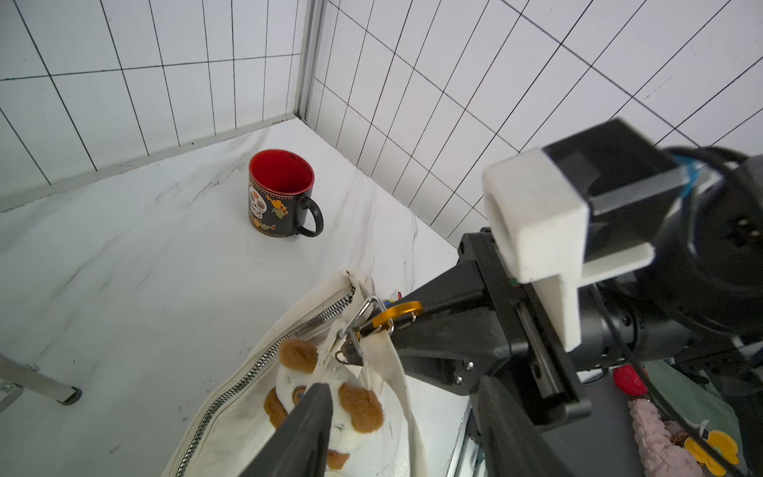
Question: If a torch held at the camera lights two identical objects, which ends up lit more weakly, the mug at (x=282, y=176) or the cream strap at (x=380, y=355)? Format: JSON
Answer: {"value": "the mug"}

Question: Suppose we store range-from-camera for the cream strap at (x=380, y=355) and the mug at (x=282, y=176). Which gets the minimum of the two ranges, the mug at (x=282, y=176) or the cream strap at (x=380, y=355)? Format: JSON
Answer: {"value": "the cream strap"}

